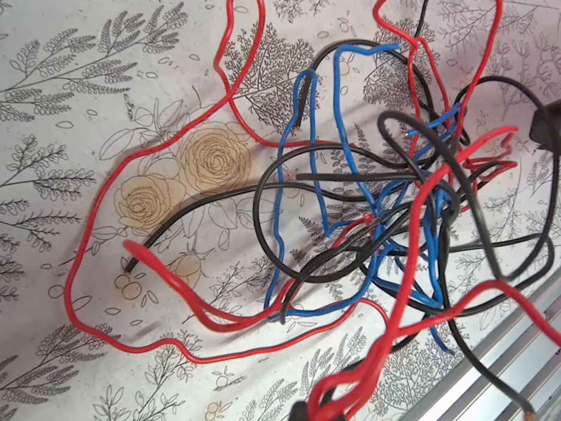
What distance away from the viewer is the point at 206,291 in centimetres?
20.4

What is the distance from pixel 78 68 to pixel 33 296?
104mm

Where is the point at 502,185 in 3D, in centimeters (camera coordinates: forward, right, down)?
(26.1, 16.5, -1.7)

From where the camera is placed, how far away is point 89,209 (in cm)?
19.4

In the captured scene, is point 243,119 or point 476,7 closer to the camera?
point 243,119

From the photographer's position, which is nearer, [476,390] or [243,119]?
[243,119]

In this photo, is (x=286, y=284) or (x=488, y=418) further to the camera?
(x=488, y=418)

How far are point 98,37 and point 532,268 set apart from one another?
0.312m

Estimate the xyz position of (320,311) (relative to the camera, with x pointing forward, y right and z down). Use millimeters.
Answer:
(216, 24, 55)

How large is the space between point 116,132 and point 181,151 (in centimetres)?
3.2

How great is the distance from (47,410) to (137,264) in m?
0.070

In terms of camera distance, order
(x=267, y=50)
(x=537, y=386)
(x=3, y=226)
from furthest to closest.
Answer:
1. (x=537, y=386)
2. (x=267, y=50)
3. (x=3, y=226)

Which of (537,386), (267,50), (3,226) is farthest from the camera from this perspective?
(537,386)

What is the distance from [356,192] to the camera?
0.230 meters

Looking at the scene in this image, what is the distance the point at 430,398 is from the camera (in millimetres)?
237

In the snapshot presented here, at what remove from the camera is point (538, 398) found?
253 millimetres

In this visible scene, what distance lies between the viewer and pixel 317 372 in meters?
0.216

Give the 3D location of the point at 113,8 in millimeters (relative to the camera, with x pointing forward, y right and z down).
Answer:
(203, -85, -98)

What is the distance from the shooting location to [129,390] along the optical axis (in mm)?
192

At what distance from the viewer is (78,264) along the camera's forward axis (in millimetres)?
191

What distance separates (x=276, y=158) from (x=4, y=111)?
0.130m

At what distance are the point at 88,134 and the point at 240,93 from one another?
0.260 ft

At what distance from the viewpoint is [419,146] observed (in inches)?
9.57
